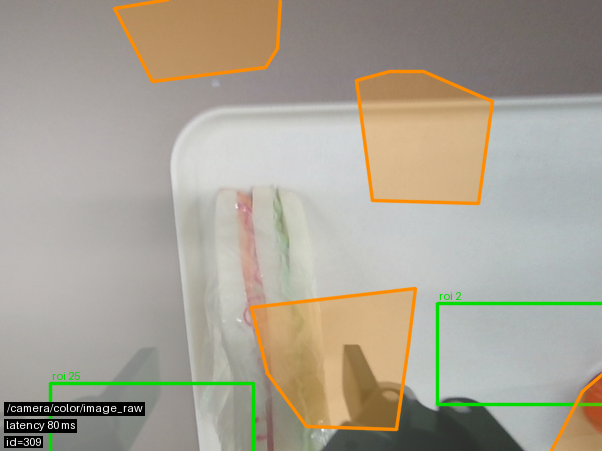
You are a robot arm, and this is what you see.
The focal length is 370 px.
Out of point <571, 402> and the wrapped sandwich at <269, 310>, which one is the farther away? Point <571, 402>.
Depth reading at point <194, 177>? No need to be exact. ~0.22 m.
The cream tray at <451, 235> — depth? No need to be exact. ~0.23 m.
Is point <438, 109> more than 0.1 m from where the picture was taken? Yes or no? Yes.
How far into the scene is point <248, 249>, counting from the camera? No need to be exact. ~0.19 m.
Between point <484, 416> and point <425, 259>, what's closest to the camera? Point <484, 416>.
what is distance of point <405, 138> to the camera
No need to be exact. ~0.22 m.
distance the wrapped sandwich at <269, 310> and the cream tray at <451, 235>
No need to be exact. ~0.13 m.
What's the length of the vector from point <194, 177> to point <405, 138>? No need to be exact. ~0.13 m.
